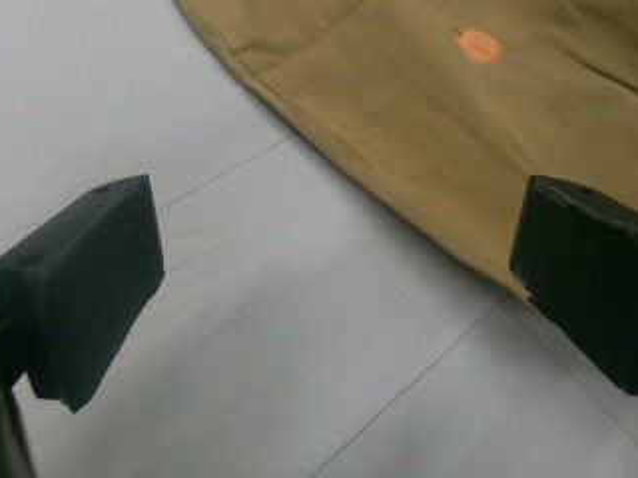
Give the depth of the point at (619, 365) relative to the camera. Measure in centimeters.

6.9 centimeters

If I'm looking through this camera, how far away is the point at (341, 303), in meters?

0.138 meters

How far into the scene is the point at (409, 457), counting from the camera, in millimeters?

120 millimeters

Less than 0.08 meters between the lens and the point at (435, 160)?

nope

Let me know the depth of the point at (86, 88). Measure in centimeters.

16.3 centimeters

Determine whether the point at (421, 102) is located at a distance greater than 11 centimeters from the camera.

yep

